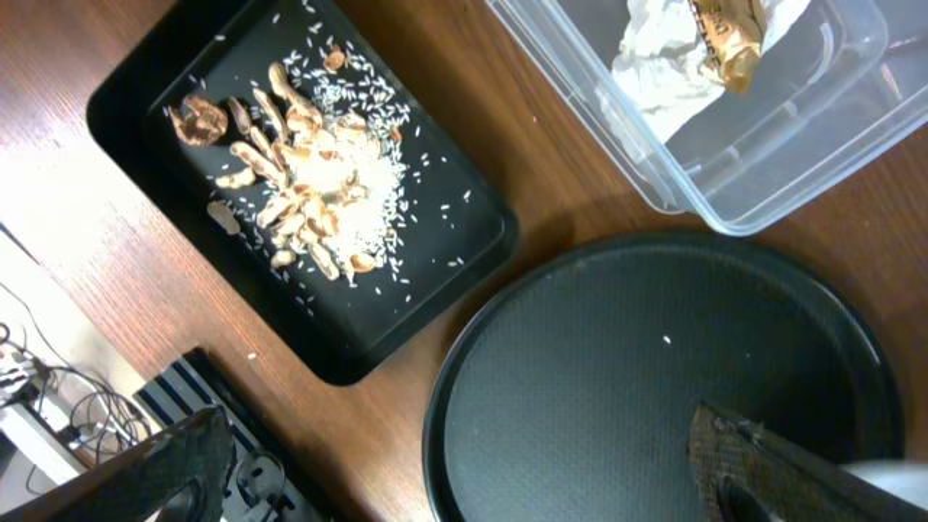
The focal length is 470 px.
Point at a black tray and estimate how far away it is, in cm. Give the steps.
Pixel: (342, 328)
Edge pixels: (208, 257), (397, 80)
Apparent size = √((397 − 208)² + (257 − 80)²) = 259 px
Physical size ≈ 19.4 cm
Depth = focal length × physical size ÷ apparent size = 470 × 19.4 ÷ 259 = 35.2 cm
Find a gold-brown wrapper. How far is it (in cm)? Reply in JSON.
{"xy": [743, 35], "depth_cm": 28.1}
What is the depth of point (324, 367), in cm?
36.4
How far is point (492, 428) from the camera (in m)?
0.388
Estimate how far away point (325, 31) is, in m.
0.337
